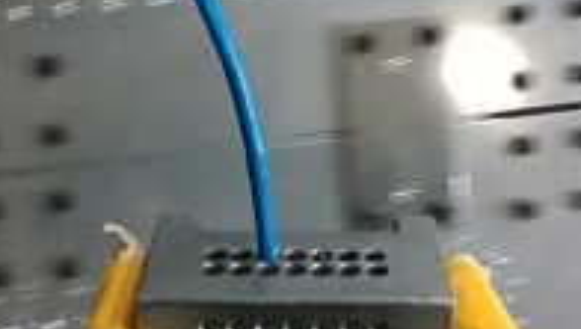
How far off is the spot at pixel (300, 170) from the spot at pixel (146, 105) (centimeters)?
around 7.5 cm
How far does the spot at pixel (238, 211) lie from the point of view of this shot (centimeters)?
around 40.6 cm
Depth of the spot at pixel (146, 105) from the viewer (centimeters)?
around 39.6 cm
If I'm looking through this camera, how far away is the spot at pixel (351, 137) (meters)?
around 0.403 m
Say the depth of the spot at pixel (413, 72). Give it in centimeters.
around 40.0 cm
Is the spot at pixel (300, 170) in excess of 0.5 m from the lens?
no
